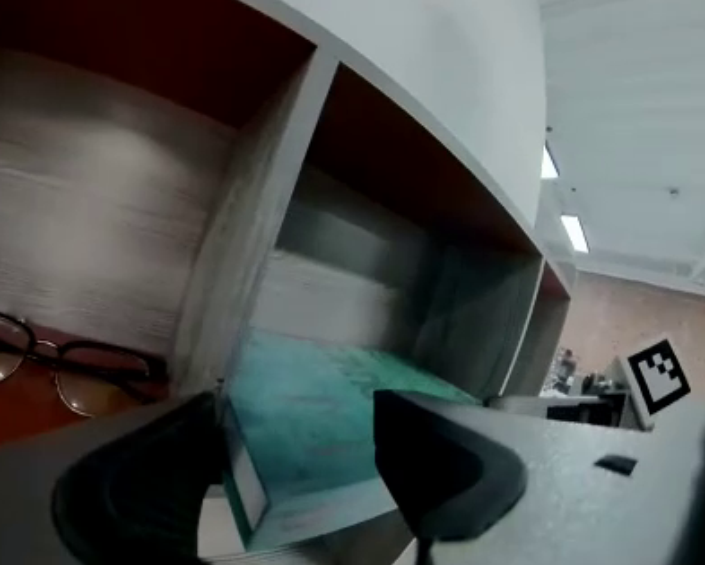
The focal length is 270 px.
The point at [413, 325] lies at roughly 0.376 m from the camera.
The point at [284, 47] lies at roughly 0.091 m from the camera.
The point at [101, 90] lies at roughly 0.112 m from the camera.
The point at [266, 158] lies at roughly 0.098 m from the camera.
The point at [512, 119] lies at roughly 0.463 m from the camera.
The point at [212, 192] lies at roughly 0.185 m from the camera.
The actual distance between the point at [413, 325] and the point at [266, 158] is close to 0.321 m.
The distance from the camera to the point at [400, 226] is 0.322 m.
